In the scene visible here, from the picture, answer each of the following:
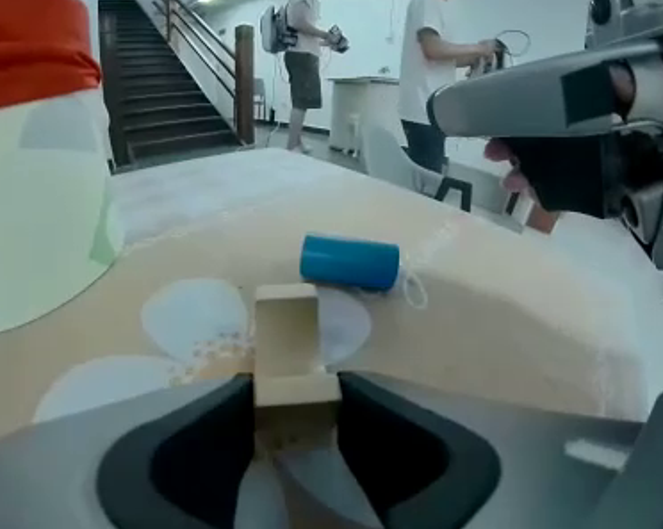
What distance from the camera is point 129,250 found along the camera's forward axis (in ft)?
0.596

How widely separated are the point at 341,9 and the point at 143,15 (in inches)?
146.31

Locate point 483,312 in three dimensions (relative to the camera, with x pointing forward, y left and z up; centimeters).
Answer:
(17.4, -10.4, -3.3)

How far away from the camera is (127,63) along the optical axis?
2327 millimetres

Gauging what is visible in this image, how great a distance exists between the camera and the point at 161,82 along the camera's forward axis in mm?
2504

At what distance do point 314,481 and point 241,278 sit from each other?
12.7 cm

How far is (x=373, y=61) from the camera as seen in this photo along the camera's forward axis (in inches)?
107.57

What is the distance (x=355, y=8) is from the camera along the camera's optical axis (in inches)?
97.20

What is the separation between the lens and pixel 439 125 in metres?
0.120

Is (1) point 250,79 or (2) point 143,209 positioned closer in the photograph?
(2) point 143,209

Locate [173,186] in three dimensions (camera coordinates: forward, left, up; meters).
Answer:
(0.300, 0.202, 0.101)

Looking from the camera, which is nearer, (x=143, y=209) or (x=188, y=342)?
(x=188, y=342)

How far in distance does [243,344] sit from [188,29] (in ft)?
15.447

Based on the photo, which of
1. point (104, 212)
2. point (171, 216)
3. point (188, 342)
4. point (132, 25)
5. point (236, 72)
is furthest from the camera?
point (132, 25)

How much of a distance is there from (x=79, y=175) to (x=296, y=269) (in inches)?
6.32

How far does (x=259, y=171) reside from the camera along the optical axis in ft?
1.221

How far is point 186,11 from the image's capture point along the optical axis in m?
2.531

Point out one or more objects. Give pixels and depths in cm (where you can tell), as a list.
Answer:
- tan wooden block (291, 348)
- person (439, 36)
- blue cylinder (351, 264): 16.7 cm
